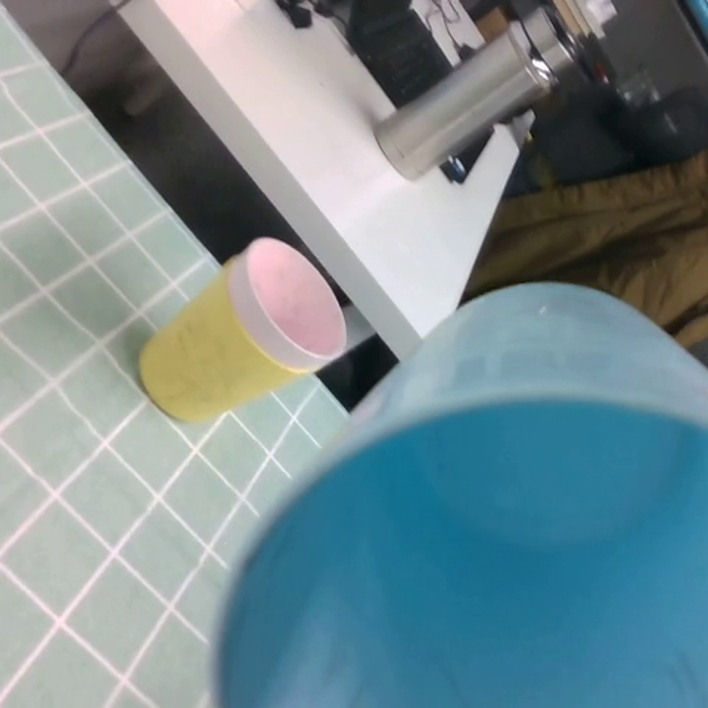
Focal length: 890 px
The breadth of the yellow cup seen at (x=263, y=325) is about 6 cm.
The actual length of the yellow cup seen at (x=263, y=325) is close to 12 cm.
